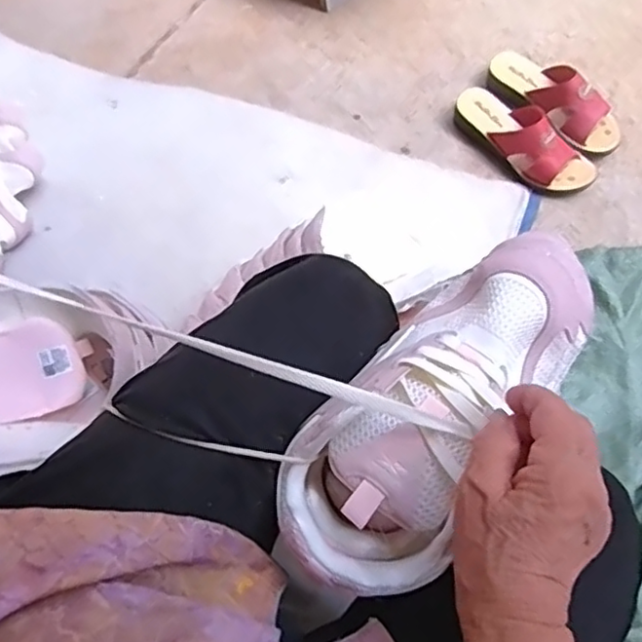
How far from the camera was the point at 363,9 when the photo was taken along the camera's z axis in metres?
1.081

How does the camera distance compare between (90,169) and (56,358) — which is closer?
(56,358)

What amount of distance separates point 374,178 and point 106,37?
1.697ft

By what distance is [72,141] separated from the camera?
943 millimetres

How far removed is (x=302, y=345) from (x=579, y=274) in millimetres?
191

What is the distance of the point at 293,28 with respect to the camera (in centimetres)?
106.5

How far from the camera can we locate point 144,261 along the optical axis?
37.10 inches

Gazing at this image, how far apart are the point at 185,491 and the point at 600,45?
105.1 cm

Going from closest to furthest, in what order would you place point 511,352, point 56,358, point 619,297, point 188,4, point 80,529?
point 80,529 < point 511,352 < point 56,358 < point 619,297 < point 188,4

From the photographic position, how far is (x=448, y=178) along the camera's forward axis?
3.094ft

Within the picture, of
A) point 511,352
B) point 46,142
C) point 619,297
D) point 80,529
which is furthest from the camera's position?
point 46,142

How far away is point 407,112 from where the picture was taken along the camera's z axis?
39.06 inches

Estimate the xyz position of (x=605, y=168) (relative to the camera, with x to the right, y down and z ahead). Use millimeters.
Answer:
(432, -232, 950)

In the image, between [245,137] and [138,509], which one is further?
[245,137]

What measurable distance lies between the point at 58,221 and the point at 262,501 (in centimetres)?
67.8

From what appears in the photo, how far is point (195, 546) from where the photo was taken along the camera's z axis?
1.169 feet

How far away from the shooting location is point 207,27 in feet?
3.441

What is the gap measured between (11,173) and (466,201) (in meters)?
0.650

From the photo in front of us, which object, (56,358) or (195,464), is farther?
(56,358)

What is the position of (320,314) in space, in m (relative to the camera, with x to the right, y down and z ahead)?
(-0.001, -0.004, 0.402)

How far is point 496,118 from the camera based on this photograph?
95.6 cm

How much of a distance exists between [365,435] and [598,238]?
68.8 cm

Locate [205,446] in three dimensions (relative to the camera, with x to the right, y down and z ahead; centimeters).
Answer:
(-6.8, 7.4, 37.5)
